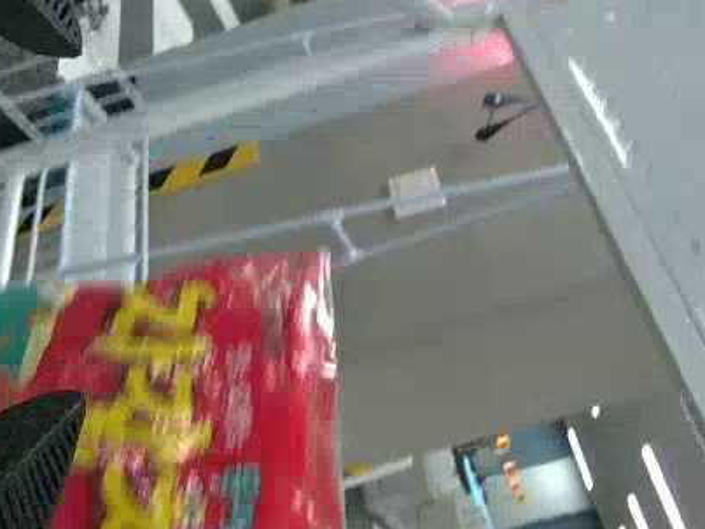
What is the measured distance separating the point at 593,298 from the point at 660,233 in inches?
46.89

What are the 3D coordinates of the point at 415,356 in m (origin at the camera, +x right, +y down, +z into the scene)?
(0.136, 0.197, 1.508)

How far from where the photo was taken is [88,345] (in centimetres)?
27.5

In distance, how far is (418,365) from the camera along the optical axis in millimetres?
1547

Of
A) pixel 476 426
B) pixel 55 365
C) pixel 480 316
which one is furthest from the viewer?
pixel 476 426

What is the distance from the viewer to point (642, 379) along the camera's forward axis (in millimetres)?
1886

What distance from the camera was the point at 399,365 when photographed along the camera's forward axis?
60.15 inches

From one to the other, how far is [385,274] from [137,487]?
1298 mm

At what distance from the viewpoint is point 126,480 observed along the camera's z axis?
0.249m

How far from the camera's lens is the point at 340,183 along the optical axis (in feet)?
5.608

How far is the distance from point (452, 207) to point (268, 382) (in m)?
1.344

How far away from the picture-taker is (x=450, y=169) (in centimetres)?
163.9

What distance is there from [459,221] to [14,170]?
1013mm

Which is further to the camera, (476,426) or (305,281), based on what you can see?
(476,426)

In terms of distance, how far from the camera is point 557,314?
1.483 metres

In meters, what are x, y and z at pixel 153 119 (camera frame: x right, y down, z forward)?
(-0.134, -0.097, 0.457)

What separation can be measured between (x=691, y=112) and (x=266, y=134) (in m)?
1.590

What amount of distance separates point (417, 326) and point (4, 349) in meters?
1.213

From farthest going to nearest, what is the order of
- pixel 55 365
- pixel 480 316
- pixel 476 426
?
pixel 476 426 → pixel 480 316 → pixel 55 365

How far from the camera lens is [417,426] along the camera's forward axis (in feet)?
6.148

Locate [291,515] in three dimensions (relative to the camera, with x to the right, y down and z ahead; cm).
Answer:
(-2.3, 9.5, 26.8)

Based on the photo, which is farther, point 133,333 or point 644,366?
point 644,366

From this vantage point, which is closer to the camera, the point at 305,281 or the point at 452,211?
the point at 305,281
